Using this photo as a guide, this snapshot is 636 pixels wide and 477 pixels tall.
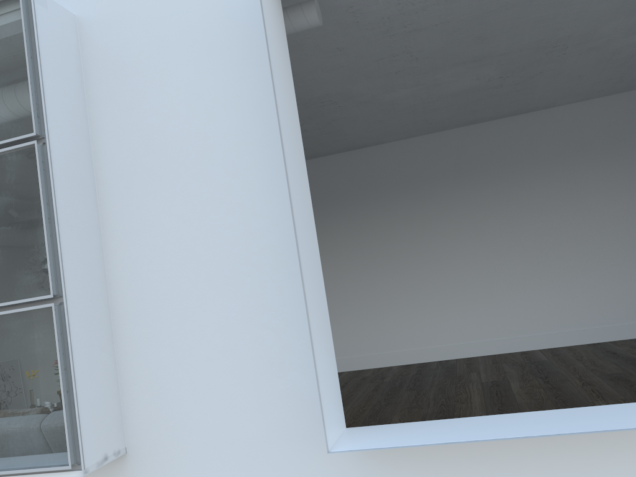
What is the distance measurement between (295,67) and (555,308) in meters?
4.89

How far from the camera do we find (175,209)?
2823mm

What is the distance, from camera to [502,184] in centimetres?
769

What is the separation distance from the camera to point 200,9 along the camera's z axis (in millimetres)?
2847

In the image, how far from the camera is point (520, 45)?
520 centimetres

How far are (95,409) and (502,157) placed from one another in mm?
6533

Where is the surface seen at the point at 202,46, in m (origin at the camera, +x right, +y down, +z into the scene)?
(-0.59, -0.99, 2.83)

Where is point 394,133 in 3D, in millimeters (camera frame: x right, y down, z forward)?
(1056, -1461, 7642)

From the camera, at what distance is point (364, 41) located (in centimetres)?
460

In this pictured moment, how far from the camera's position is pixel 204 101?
281cm

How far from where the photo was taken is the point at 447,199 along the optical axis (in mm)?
7861

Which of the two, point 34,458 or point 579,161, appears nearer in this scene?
point 579,161

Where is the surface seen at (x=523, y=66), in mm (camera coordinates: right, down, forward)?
(2157, -1805, 5769)

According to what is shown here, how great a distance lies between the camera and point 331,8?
3971 mm

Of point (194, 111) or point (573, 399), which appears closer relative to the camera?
point (194, 111)

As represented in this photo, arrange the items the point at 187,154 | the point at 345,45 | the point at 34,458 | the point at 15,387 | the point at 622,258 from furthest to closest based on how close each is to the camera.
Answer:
the point at 15,387
the point at 34,458
the point at 622,258
the point at 345,45
the point at 187,154

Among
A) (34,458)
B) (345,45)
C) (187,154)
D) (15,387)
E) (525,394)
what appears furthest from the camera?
(15,387)

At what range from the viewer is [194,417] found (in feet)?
8.98

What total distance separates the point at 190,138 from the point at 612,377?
15.1ft

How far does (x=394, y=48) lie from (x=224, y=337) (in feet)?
10.5

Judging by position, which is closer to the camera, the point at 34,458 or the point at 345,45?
the point at 345,45

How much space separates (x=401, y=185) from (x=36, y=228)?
15.9 meters

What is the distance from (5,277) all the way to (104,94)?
19.5 meters
